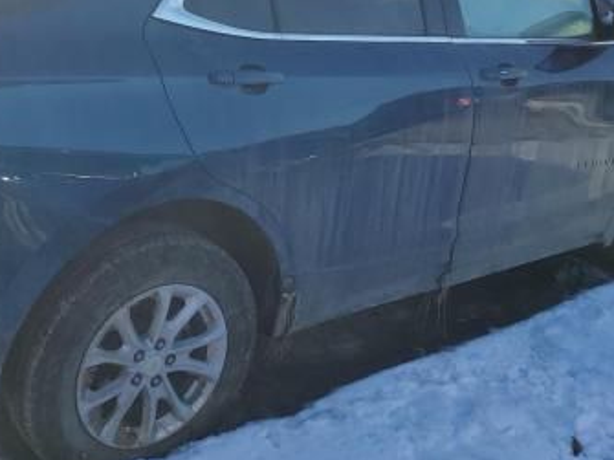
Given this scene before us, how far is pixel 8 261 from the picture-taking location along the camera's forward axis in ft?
7.62

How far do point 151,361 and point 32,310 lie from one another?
1.44ft

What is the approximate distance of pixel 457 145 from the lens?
3.35 metres

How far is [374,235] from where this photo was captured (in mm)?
3215

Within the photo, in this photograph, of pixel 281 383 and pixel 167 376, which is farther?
pixel 281 383

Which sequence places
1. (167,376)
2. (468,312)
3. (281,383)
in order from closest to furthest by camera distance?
(167,376) → (281,383) → (468,312)

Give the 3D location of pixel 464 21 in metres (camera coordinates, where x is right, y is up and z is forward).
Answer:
(0.58, 0.77, 3.44)

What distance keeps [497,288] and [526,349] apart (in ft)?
2.29

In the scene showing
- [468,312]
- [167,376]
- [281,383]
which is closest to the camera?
[167,376]

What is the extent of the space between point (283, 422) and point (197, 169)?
0.97 meters

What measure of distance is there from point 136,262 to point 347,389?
3.49 feet

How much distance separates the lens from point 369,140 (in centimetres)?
305

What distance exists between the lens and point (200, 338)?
287 centimetres

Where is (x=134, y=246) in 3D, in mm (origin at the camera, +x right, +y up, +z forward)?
(-478, -46, 2592)

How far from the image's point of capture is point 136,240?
2.60 m

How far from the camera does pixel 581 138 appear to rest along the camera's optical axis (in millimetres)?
3908

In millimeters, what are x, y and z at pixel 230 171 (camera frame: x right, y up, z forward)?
(-221, 168, 2687)

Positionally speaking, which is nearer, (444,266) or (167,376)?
(167,376)

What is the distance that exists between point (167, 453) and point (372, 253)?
37.3 inches

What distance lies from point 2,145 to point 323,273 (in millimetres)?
1236

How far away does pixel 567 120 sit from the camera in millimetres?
3804

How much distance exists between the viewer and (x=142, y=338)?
2.74 meters

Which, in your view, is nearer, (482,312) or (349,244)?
(349,244)
